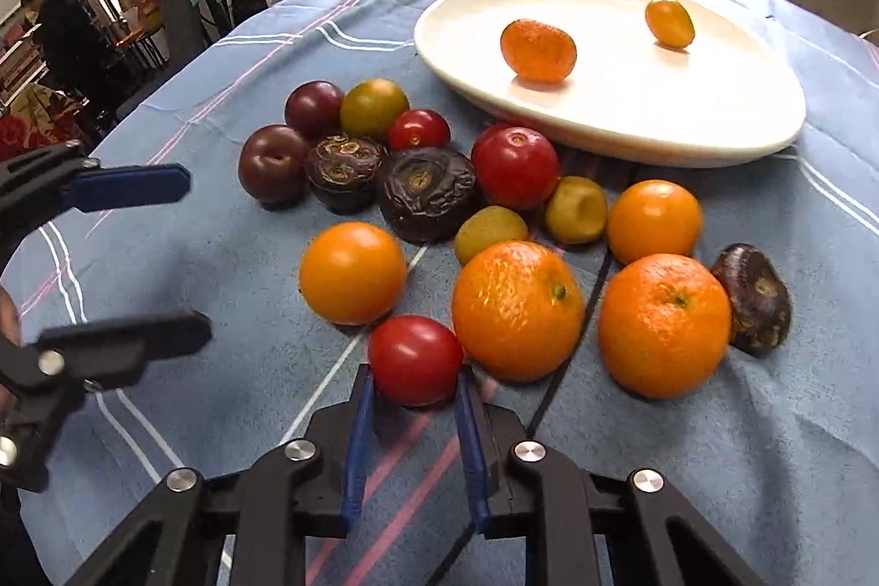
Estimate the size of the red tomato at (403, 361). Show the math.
Physical size ~ 2.9 cm
Edge pixels: (368, 361), (462, 361)
Apparent size = 462 - 368 = 94 px
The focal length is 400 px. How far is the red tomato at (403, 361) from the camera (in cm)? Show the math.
Depth = focal length * physical size / apparent size = 400 * 2.9 / 94 = 12.3 cm
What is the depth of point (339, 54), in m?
0.295
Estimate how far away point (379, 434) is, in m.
0.126
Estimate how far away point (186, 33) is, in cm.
145.4
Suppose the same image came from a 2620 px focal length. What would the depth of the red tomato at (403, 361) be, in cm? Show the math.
Depth = focal length * physical size / apparent size = 2620 * 2.9 / 94 = 80.8 cm
